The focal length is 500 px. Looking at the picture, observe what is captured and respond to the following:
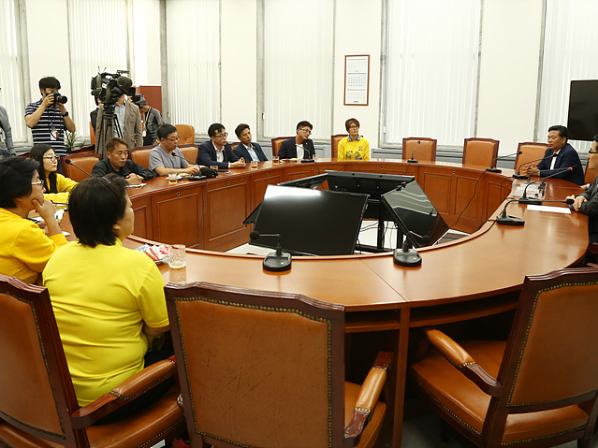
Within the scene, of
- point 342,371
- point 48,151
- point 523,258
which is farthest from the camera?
point 48,151

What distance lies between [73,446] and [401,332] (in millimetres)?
1051

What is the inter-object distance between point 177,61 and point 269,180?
4.49 m

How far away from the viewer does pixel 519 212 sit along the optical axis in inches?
128

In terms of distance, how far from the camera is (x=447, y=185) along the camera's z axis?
5.63 meters

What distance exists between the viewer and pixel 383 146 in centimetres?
747

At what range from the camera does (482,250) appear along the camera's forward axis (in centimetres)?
232

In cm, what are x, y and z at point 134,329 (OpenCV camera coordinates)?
(-51, 33, 153)

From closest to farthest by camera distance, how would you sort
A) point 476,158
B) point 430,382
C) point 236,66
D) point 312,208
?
point 430,382
point 312,208
point 476,158
point 236,66

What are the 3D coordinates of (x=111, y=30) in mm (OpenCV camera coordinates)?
(-2966, -3069, 7893)

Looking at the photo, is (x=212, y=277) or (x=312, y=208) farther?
(x=312, y=208)

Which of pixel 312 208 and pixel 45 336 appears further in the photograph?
pixel 312 208

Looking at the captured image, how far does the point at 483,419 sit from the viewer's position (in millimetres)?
1504

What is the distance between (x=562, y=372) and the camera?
1.42 metres

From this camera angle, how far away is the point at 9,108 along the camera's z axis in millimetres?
6526

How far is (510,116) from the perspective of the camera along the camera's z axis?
661 centimetres

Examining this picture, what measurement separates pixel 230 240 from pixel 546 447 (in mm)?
3630

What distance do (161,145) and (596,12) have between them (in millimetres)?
5345

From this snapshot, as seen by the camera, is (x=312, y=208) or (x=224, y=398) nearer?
(x=224, y=398)

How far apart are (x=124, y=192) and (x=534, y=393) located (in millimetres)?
1391

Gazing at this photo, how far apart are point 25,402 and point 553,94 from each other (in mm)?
6773

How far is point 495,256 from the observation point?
7.29ft

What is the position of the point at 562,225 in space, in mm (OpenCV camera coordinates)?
(1526, 11, 2904)
